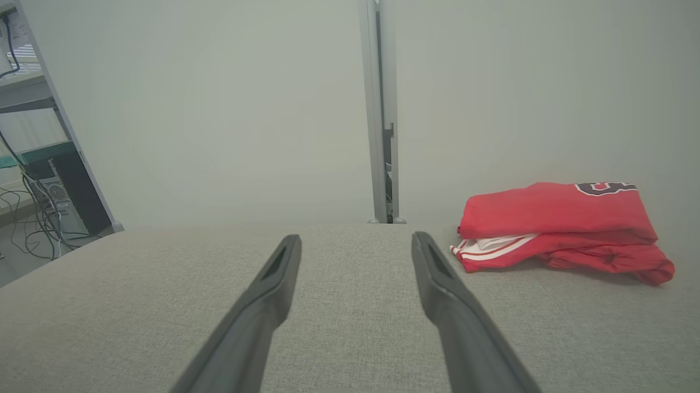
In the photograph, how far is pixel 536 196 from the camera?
0.357 metres

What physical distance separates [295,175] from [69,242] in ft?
4.549

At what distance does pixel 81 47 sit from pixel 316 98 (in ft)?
2.291

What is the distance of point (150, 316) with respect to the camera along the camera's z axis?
12.26 inches

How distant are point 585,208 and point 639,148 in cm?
48.1

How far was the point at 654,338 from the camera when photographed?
8.44 inches

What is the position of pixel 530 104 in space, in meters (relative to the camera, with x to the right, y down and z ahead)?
(0.401, -0.204, 0.621)

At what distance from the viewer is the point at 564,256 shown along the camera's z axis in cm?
30.3

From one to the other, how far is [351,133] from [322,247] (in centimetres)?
39.4

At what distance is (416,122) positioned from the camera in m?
0.692

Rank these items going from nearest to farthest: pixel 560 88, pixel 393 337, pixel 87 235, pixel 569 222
pixel 393 337 < pixel 569 222 < pixel 560 88 < pixel 87 235

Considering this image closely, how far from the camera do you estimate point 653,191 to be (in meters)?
0.608

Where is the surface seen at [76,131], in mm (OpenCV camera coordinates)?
(-875, -211, 880)

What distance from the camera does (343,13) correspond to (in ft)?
2.124

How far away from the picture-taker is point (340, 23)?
65.5 cm

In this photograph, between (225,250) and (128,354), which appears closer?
(128,354)

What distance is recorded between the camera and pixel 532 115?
2.054ft

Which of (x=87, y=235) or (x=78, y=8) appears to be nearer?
(x=78, y=8)

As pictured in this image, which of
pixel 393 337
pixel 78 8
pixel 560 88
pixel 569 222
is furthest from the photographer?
pixel 78 8

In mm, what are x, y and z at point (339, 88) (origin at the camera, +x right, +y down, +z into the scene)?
(-25, -264, 699)

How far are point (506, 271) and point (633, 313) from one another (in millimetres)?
116

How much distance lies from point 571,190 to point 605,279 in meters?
0.113

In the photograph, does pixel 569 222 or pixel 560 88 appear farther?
pixel 560 88
